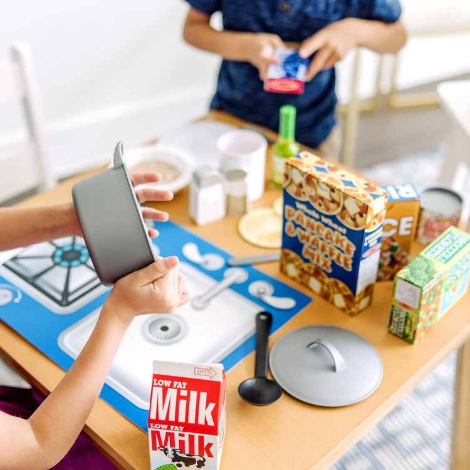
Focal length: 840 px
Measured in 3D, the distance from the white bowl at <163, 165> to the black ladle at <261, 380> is 42 cm.
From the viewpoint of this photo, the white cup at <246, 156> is 113 cm away.
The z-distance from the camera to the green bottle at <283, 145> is 118 cm.
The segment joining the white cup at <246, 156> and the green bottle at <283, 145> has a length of 7 cm.
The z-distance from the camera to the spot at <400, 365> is 93 cm.
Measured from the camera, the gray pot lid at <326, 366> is 92 cm away.
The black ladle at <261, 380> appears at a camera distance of 91 cm.
